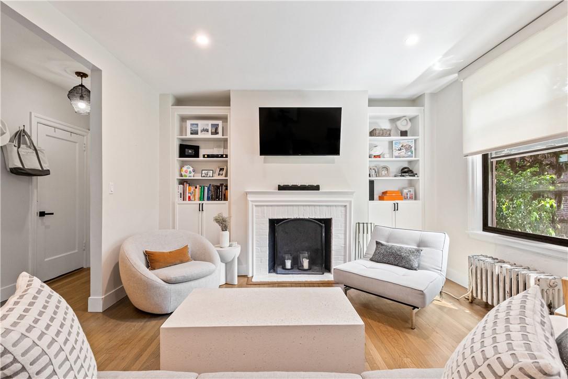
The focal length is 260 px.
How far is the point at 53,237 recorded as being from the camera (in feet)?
11.3

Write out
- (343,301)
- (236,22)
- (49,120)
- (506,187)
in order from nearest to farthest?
(343,301) < (236,22) < (506,187) < (49,120)

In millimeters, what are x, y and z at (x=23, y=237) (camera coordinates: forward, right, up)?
(3041, -3039, -565)

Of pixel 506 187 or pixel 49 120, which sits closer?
pixel 506 187

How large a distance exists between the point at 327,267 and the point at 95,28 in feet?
12.4

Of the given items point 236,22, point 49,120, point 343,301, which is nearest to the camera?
point 343,301

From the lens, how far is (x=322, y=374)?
1058mm

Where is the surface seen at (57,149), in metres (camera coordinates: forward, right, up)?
(3.51, -3.05, 0.53)

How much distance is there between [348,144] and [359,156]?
0.76 ft

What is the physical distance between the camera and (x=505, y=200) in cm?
281

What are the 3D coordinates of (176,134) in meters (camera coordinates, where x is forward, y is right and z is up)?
(3.87, -1.60, 0.82)

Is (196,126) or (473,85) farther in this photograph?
(196,126)

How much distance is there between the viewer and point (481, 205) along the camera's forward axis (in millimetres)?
3076

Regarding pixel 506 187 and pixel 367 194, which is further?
pixel 367 194

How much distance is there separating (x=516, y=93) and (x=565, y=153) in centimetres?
65

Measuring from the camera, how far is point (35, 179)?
3.17m

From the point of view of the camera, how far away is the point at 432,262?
8.73ft

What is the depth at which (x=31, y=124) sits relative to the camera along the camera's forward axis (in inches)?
122

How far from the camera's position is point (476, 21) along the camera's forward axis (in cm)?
220

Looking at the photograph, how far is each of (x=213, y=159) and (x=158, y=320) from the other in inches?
88.4

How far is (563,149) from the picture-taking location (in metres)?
2.21

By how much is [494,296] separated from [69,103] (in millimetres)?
5635

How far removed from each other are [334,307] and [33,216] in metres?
3.69
